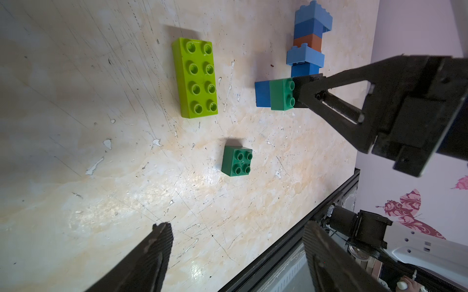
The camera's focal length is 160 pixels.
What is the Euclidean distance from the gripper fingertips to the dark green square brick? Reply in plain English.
10.4 cm away.

